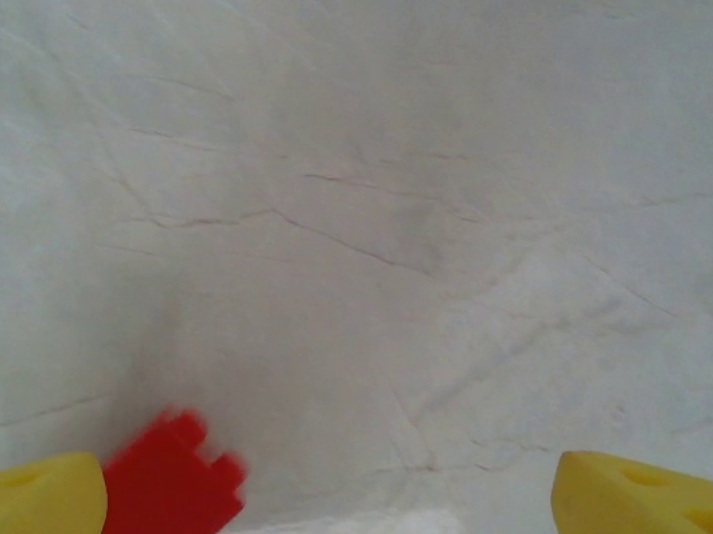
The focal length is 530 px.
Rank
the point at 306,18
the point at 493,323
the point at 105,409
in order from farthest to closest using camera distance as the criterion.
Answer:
1. the point at 493,323
2. the point at 306,18
3. the point at 105,409

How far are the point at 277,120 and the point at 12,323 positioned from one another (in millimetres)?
97

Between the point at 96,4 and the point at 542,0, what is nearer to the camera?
the point at 96,4

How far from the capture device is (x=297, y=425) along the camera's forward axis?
16.4cm

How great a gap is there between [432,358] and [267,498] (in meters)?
0.07

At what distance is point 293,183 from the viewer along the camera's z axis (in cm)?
16.9

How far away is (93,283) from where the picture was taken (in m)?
0.14

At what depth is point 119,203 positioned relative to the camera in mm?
147

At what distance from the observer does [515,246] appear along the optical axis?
20.3cm

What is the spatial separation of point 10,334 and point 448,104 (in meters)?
0.16

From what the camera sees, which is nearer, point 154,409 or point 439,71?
point 154,409

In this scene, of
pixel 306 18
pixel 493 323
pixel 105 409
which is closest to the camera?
pixel 105 409

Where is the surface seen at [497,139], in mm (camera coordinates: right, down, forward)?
(52, -48, 202)

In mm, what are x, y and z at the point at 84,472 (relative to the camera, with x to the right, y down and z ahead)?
(-45, 34, 83)

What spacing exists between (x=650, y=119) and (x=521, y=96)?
70 mm

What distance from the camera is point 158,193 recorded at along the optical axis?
0.15 m

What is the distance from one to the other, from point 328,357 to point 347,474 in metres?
0.04

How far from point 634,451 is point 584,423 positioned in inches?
1.19

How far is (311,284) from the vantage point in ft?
0.56

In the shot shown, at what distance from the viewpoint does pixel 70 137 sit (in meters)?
0.14

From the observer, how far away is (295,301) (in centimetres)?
16.7

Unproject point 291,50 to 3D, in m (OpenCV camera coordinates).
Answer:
(-0.021, -0.070, 0.171)
